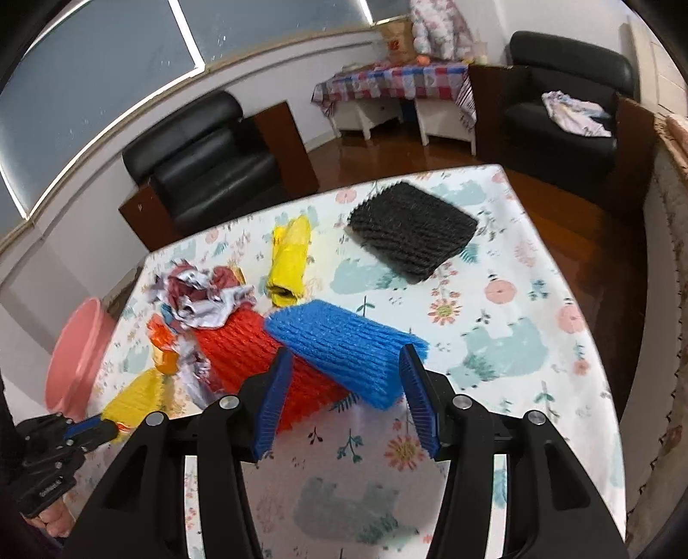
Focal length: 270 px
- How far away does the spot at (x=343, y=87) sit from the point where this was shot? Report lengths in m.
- 1.527 m
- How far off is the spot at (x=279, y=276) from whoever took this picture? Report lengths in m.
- 0.200 m
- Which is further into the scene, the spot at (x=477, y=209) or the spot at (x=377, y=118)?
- The spot at (x=377, y=118)
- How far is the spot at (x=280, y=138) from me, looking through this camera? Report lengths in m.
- 1.086 m
